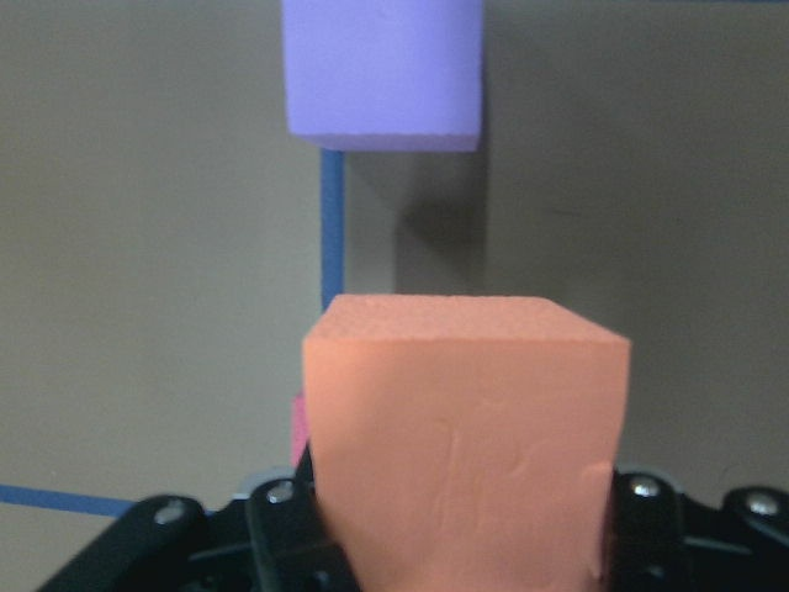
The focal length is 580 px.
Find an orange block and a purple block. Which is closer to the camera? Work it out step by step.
Orange block: pixel (464, 413), depth ≈ 10.7 cm
Purple block: pixel (385, 73), depth ≈ 17.5 cm
Comparison: 10.7 < 17.5
Answer: orange block
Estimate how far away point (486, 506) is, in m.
0.110
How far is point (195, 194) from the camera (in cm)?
23.9
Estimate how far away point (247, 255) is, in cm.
24.1
